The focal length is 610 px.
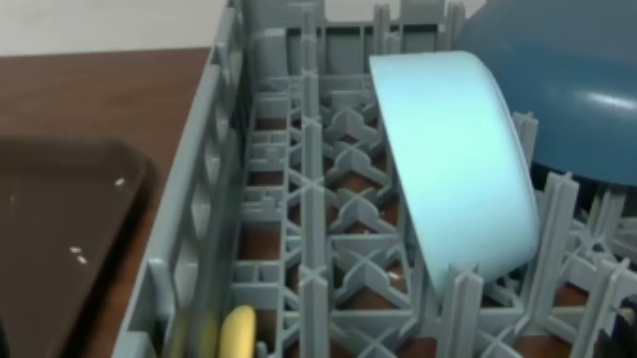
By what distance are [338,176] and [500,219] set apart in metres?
0.17

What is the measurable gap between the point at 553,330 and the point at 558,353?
1.0 cm

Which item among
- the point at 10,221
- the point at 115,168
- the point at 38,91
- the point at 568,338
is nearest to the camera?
the point at 568,338

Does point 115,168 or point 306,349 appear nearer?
point 306,349

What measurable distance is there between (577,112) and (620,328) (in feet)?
0.78

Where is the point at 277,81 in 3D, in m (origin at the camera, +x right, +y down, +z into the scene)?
(-0.034, -0.081, 0.500)

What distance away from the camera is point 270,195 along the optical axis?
0.38m

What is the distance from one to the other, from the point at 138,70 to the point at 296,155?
22.9 cm

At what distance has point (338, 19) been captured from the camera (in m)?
0.49

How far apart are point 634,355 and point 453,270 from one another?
0.13 metres

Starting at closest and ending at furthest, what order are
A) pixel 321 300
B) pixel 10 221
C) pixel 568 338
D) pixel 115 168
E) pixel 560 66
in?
pixel 321 300, pixel 568 338, pixel 560 66, pixel 10 221, pixel 115 168

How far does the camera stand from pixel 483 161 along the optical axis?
0.24m

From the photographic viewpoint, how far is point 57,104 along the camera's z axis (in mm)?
513

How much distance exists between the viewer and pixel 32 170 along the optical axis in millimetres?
429

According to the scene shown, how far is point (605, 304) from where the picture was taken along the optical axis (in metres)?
0.22

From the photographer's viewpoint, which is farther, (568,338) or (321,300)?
(568,338)

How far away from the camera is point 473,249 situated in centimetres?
24.3

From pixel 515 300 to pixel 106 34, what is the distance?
46.7cm

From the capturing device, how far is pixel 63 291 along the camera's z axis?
1.097 ft

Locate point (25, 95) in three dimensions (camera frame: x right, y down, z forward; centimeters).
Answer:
(-26.1, -7.5, 53.0)

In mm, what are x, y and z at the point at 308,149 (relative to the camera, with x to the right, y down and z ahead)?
(-6, -18, 373)

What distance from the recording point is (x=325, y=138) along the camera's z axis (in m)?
0.44

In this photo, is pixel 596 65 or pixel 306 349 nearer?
pixel 306 349
